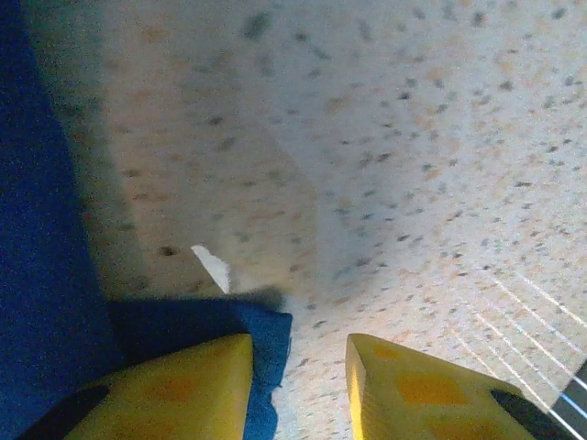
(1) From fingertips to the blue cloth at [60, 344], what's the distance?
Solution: 0.05 metres
